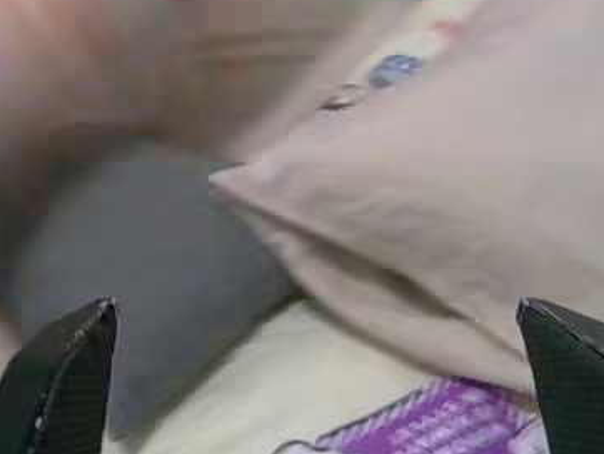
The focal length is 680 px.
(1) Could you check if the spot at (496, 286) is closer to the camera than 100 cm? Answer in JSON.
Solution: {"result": true}
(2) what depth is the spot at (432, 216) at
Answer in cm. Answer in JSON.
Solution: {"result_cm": 49.0}
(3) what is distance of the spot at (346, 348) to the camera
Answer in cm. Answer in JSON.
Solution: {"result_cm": 52.7}
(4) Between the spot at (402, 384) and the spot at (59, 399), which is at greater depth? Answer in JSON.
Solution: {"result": "spot at (402, 384)"}
